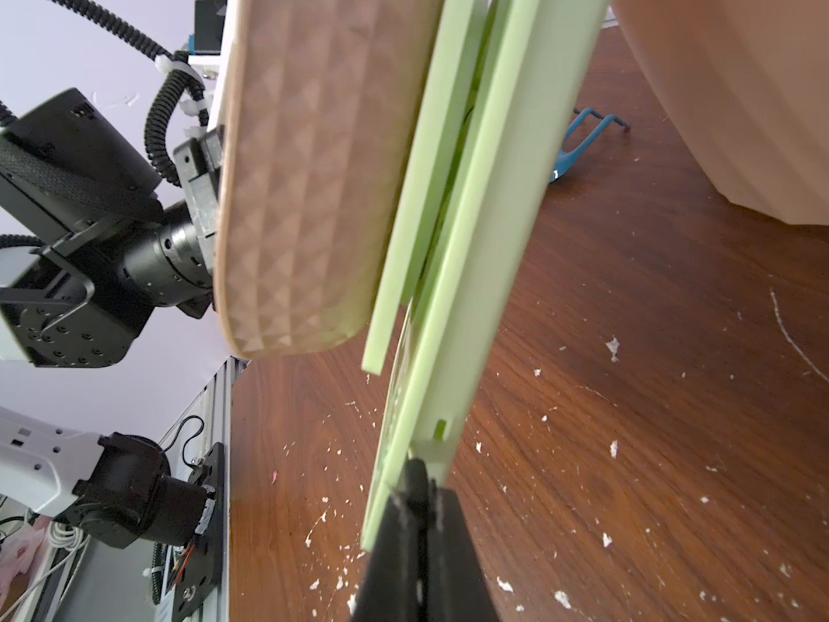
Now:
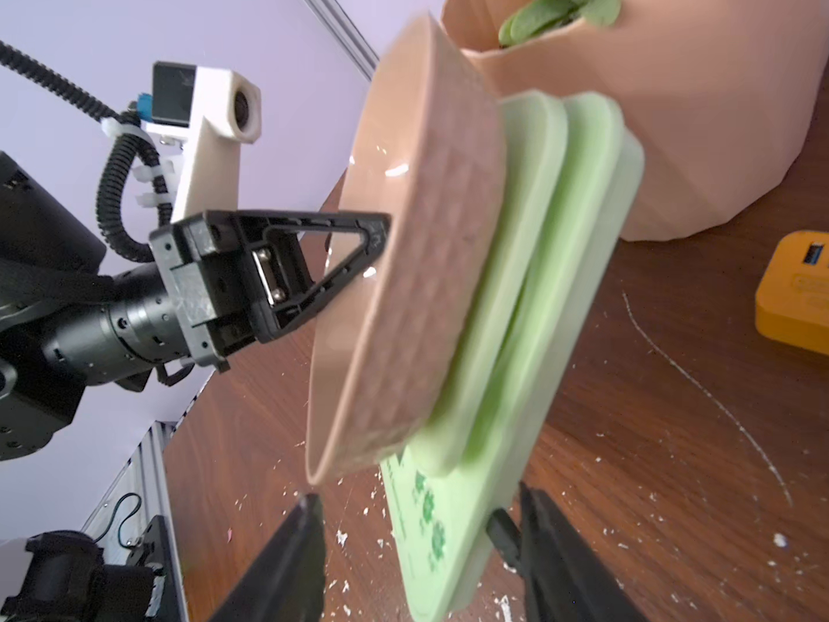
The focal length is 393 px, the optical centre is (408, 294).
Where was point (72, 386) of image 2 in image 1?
[137, 304]
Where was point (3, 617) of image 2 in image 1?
[74, 496]
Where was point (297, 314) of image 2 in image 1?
moved
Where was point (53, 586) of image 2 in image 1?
[120, 480]
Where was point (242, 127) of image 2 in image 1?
moved
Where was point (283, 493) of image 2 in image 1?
[327, 449]
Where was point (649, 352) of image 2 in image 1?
[805, 375]
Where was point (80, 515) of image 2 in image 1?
[162, 427]
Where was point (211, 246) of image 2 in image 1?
moved
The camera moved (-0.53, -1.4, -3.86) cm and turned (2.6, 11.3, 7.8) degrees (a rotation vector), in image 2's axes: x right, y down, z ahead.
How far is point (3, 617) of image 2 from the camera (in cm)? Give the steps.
Same point in image 1: (74, 496)
Lens distortion: small, but non-square pixels can throw off triangulation
Estimated depth ≈ 35.7 cm
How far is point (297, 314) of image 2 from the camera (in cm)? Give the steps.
Same point in image 1: it moved, so can't triangulate
Estimated depth ≈ 21.5 cm
